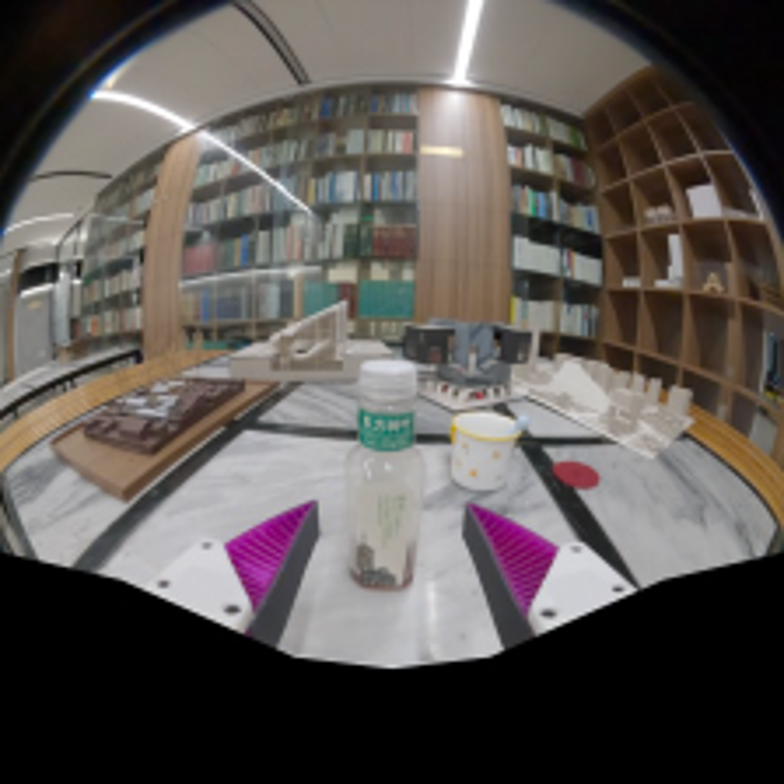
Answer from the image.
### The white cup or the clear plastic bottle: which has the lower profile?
The white cup.

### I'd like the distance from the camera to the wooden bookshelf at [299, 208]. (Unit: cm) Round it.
215 cm.

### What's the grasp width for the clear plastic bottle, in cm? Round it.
5 cm.

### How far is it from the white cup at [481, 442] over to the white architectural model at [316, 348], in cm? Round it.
70 cm.

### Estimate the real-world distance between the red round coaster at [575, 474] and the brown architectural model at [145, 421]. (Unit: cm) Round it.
78 cm.

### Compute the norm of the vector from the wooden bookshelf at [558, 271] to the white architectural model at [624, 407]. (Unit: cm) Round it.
186 cm.

